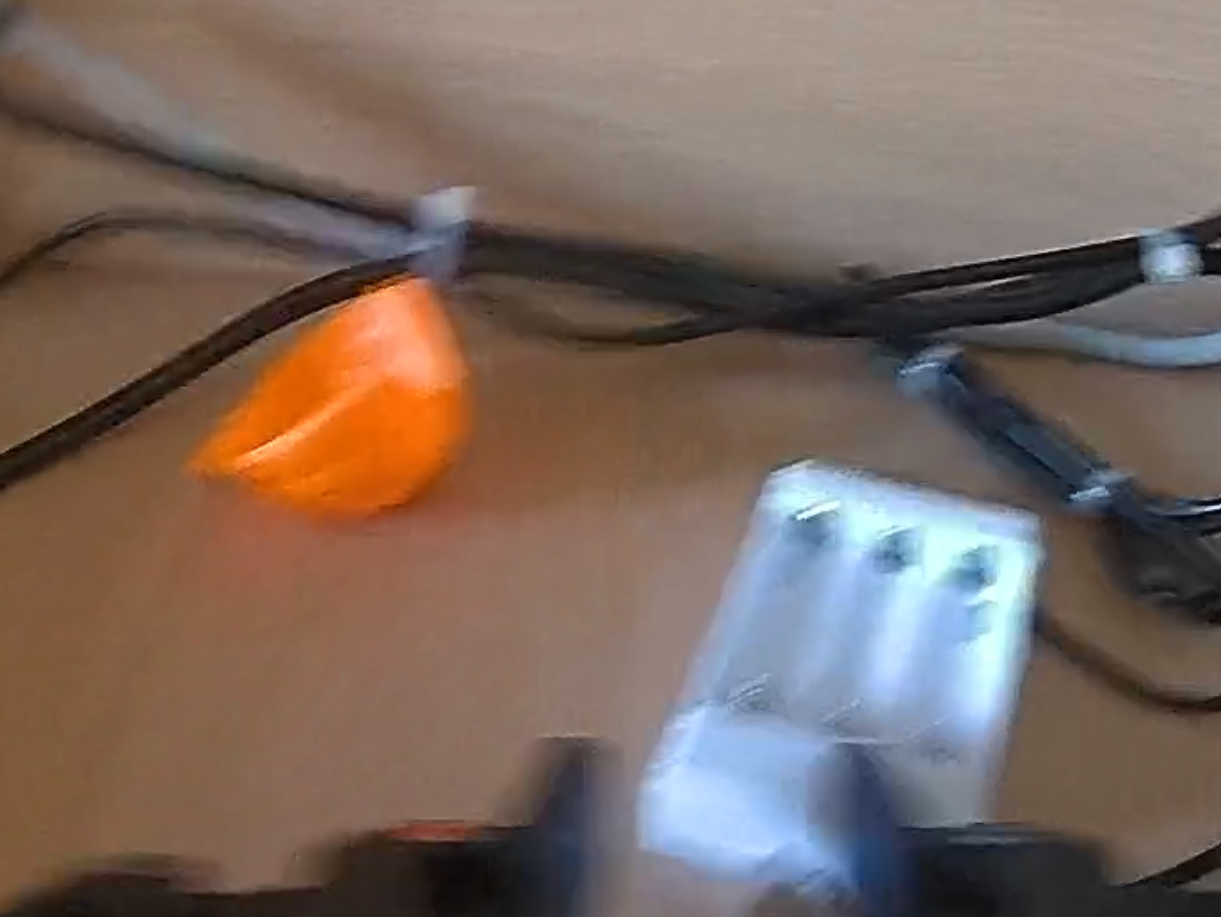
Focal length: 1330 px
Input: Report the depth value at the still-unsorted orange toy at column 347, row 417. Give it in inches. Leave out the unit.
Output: 9.2
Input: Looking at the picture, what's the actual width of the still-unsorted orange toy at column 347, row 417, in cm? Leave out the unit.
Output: 4.9
